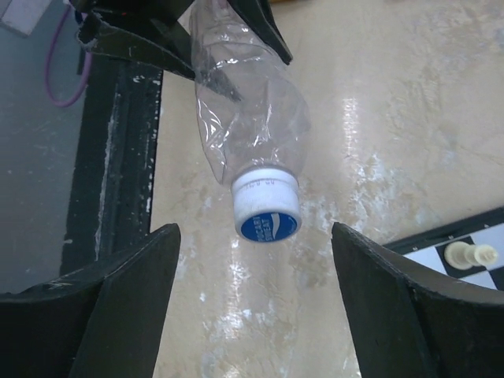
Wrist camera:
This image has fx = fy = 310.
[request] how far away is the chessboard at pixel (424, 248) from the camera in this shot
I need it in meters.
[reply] Its depth is about 0.303 m.
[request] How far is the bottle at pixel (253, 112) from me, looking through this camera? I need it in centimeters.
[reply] 15.0 cm or so.
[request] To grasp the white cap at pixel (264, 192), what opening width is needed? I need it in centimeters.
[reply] About 2.8 cm.
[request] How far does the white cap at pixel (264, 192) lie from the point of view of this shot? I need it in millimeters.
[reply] Estimated at 128 mm.
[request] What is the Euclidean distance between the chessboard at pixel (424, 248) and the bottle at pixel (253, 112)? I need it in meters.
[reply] Estimated: 0.244 m.
